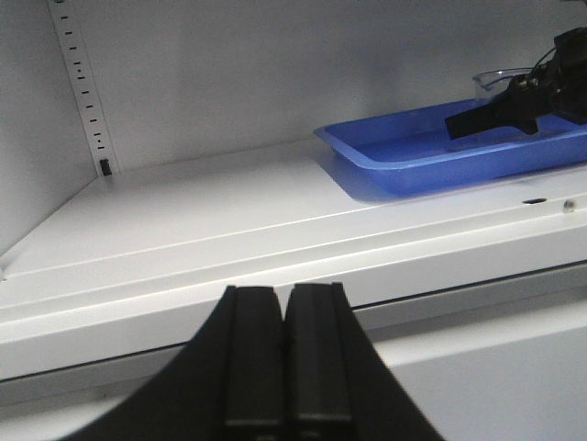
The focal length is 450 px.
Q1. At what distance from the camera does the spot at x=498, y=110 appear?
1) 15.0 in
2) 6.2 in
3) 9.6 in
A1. 1)

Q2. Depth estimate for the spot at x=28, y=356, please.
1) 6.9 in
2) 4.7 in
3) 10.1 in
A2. 3)

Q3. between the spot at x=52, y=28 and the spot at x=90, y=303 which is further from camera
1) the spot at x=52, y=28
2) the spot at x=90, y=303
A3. 1)

